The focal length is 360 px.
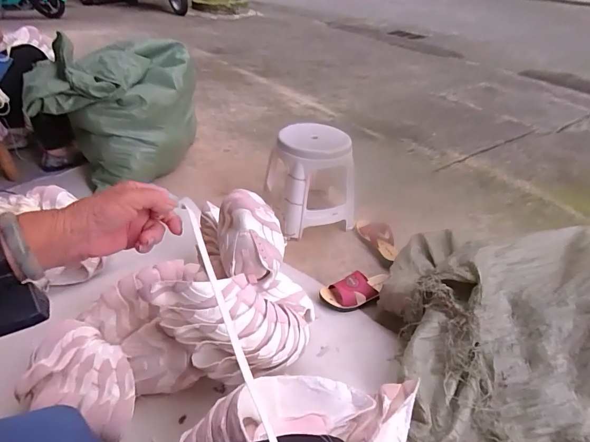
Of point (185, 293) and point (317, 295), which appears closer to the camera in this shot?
point (185, 293)

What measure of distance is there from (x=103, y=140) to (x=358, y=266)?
3.169ft

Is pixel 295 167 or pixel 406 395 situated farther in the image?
pixel 295 167

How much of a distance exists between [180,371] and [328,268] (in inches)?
22.66

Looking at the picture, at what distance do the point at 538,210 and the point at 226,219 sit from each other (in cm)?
132.1

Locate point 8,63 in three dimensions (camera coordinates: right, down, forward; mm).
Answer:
(-965, -532, 1225)

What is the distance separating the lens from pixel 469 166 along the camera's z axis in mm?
1808

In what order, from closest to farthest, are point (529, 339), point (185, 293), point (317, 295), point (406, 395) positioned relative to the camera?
point (406, 395) → point (185, 293) → point (529, 339) → point (317, 295)

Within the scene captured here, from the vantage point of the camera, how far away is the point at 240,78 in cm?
269.7

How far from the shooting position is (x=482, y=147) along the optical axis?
1986 millimetres

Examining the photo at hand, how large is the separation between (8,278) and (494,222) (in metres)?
1.485

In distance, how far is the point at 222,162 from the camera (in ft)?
5.251

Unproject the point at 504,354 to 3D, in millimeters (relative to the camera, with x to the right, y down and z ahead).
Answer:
(446, 283, 773)

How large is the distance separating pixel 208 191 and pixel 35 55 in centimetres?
75.5

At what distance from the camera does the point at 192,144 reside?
167.0 cm

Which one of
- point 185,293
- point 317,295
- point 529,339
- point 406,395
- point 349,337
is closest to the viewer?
point 406,395

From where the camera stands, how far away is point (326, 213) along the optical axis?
47.85 inches

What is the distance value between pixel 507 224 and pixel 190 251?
117.1 cm

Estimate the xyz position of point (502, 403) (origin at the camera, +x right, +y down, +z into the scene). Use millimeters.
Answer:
(428, 377, 750)

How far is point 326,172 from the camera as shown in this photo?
4.752 feet

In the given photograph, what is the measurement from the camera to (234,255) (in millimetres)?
807

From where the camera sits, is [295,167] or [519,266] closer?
[519,266]

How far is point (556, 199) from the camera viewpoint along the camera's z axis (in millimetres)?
1569
